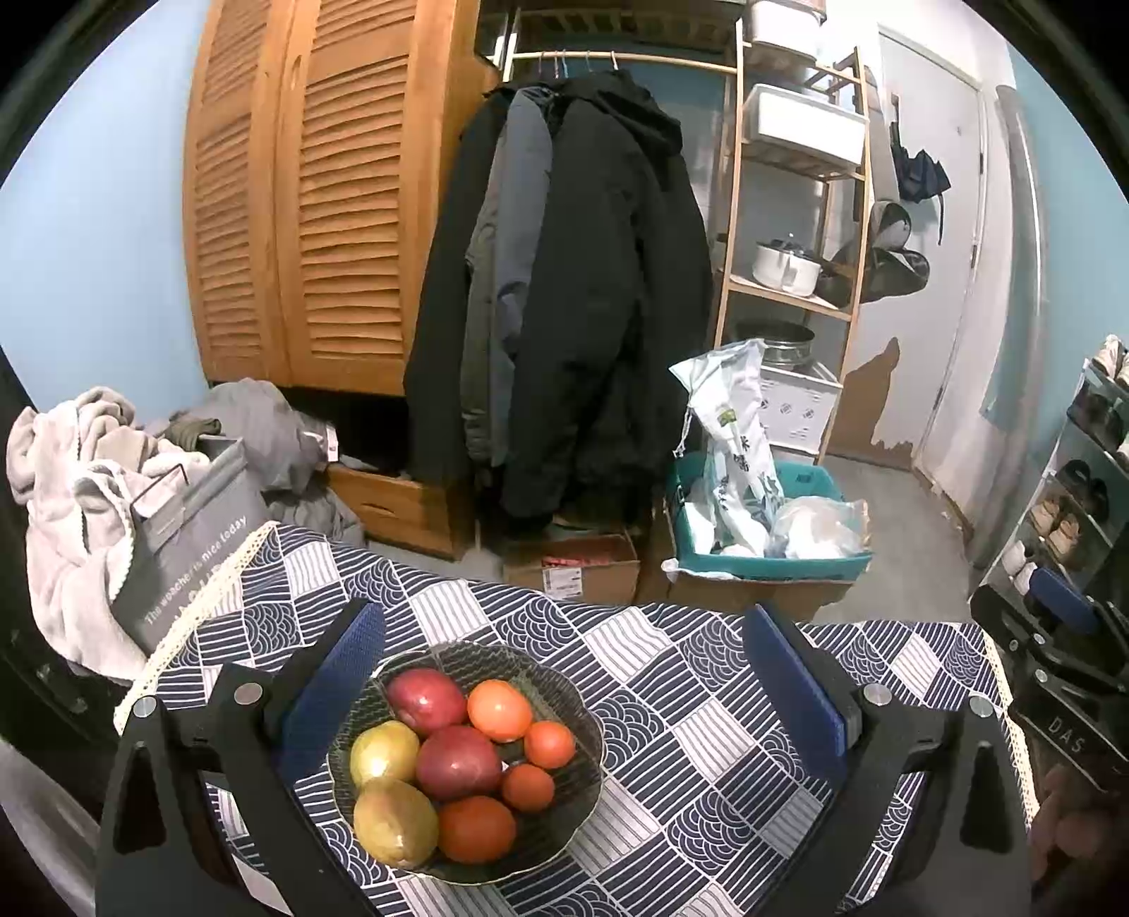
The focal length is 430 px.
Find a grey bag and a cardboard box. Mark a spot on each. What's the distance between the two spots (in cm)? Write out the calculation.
Grey bag: pixel (197, 530), depth ≈ 43.1 cm
Cardboard box: pixel (593, 568), depth ≈ 83.6 cm
Gap across the image ≈ 56.8 cm
Depth gap = 83.6 − 43.1 = 40.5 cm
Distance = √(gap across the image² + depth gap²) = √(56.8² + 40.5²) = 69.8 cm
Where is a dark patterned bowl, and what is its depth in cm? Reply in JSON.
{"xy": [542, 835], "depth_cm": 27.5}
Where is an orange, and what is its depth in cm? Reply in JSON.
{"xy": [499, 711], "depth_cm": 33.7}
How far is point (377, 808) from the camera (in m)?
0.21
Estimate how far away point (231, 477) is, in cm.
49.1
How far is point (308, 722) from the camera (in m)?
0.07
